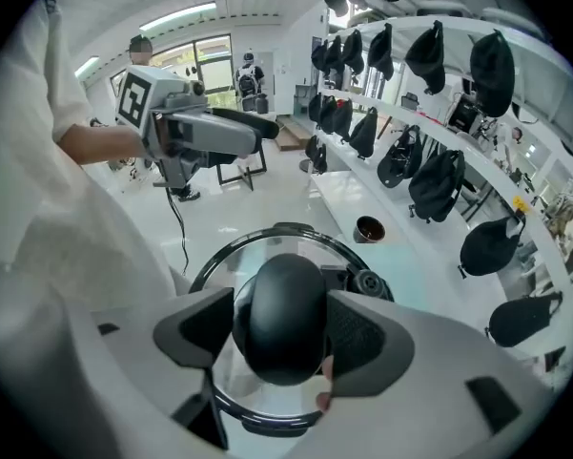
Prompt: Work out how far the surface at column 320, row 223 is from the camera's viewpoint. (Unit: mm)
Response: 1367 mm

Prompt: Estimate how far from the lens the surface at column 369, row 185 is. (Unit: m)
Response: 0.729 m

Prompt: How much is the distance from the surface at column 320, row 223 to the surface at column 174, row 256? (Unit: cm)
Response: 138.6 cm

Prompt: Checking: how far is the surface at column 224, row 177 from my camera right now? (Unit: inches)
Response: 68.6 in

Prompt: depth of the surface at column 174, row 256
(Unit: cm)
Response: 107.8 cm

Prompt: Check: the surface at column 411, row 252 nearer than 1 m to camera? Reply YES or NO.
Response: YES

